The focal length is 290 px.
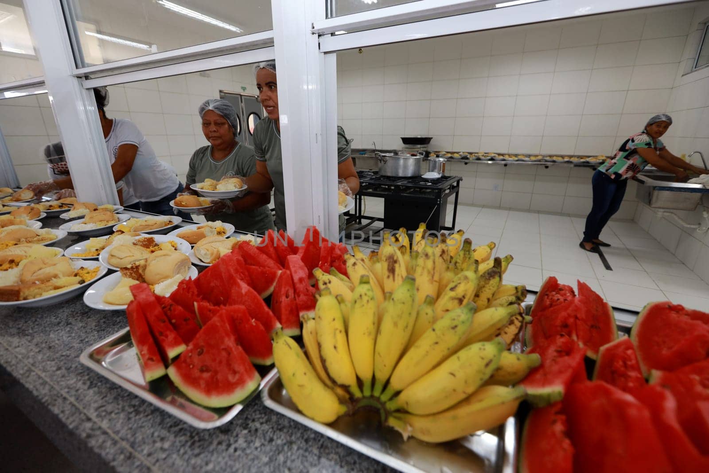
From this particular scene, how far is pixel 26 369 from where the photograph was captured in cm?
75

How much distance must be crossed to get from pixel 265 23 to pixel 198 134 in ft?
14.2

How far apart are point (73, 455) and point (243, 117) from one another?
206 inches

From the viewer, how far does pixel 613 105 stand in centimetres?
482

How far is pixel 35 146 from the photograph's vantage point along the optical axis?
10.3 feet

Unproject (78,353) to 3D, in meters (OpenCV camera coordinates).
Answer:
(-0.75, 0.32, 0.79)

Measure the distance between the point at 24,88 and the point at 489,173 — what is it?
20.9 feet

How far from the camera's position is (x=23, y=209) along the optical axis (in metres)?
1.89

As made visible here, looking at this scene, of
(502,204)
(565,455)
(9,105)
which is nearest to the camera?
(565,455)

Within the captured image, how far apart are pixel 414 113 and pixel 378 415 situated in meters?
6.49

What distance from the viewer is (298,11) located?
105 centimetres

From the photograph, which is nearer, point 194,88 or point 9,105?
point 9,105

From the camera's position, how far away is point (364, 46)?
103cm

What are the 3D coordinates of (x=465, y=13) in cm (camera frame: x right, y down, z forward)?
(33, -65, 85)

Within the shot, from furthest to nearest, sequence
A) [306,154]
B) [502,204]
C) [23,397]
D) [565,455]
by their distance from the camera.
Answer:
[502,204], [306,154], [23,397], [565,455]

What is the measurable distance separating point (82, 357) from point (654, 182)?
13.9 ft

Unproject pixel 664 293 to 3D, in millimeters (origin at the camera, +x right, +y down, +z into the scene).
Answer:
(2994, 551, 2824)

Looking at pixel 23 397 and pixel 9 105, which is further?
pixel 9 105

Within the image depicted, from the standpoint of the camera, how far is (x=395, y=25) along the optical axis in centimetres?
96

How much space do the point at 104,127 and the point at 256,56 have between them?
1.72 m

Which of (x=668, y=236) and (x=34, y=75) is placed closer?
(x=34, y=75)

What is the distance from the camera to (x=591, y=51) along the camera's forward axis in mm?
4758

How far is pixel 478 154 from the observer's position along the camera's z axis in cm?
566
